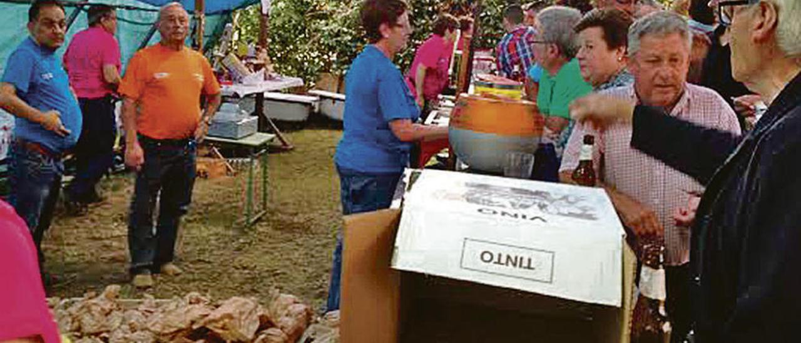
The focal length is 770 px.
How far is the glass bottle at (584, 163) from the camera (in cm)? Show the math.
Edge pixels: (585, 134), (585, 186)
True size ≈ 15.6 cm
Apparent size = 186 - 134 = 52 px
Depth = focal length * true size / apparent size = 770 * 15.6 / 52 = 231.0 cm
